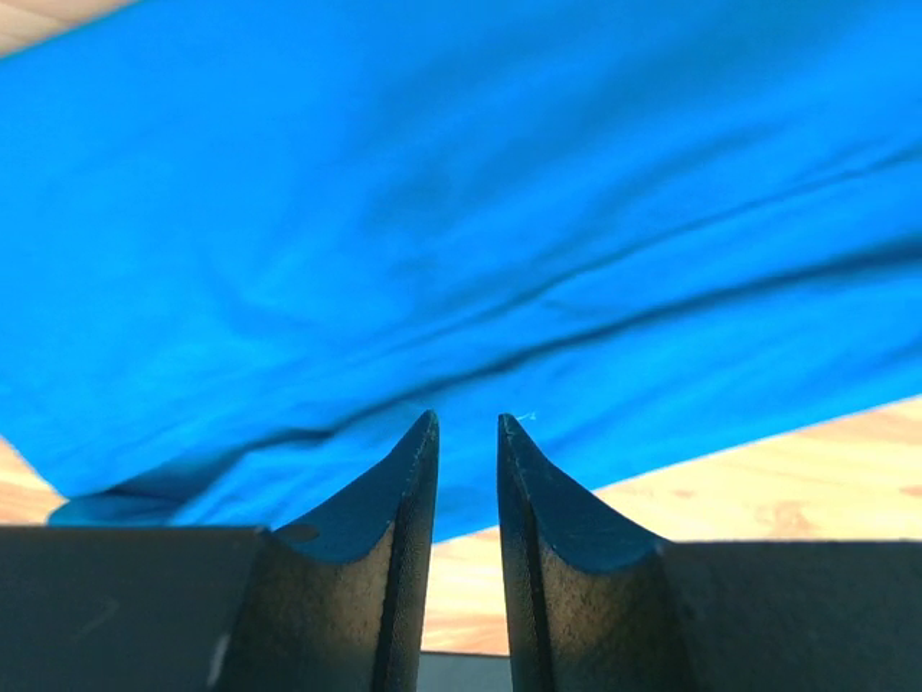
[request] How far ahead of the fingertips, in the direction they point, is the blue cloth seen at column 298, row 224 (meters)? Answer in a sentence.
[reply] The approach depth from the fingertips to the blue cloth seen at column 298, row 224 is about 0.059 meters.
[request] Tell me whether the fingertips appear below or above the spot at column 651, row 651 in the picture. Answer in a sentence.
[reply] In the picture, the fingertips are above the spot at column 651, row 651.
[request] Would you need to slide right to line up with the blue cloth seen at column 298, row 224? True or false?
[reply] false
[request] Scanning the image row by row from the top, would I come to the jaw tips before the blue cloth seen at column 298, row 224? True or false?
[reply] False.
